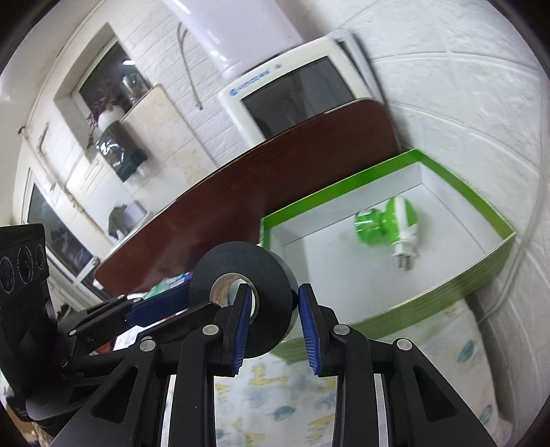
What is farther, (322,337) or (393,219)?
(393,219)

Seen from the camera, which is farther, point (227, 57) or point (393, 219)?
point (227, 57)

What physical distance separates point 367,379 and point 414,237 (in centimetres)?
21.4

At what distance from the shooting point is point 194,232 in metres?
0.372

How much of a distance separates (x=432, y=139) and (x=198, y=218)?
387 millimetres

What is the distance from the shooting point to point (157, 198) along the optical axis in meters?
0.914

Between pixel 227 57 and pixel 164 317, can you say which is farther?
pixel 227 57

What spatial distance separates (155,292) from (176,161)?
625 mm

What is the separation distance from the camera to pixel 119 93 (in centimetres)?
61.1

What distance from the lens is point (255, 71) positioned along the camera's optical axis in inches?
10.17

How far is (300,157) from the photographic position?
28.6cm

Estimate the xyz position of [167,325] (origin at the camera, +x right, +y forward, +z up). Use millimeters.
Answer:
(-57, 96, -49)

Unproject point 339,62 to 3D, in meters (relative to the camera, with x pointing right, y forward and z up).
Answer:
(0.104, 0.237, 0.270)

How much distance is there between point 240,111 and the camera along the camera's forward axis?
293 mm

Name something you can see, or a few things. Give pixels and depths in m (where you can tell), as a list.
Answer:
- box (457, 187)
- roll (275, 275): 0.120 m

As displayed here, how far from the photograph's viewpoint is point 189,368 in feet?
0.185

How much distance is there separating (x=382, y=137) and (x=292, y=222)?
0.650 feet

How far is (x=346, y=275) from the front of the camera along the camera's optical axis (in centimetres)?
26.4
